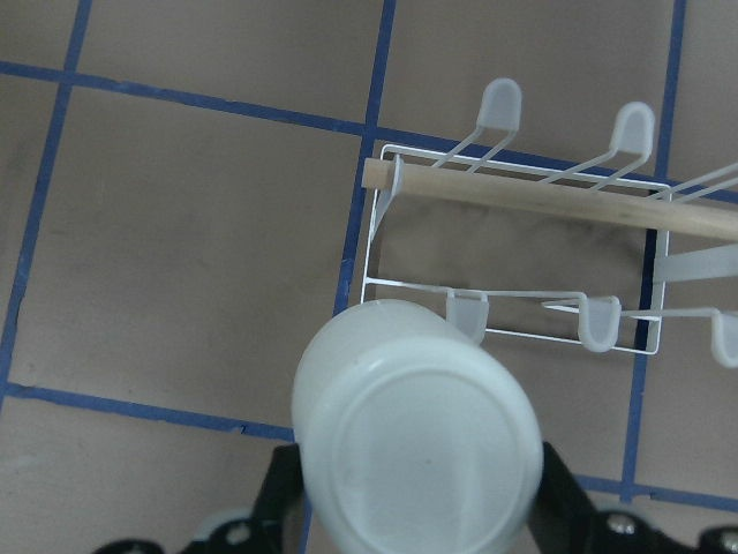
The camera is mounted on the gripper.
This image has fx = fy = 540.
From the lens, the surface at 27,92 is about 40.9 cm away.
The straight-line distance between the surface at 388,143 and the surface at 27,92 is 28.0 cm.
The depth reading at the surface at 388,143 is 41.8 cm.
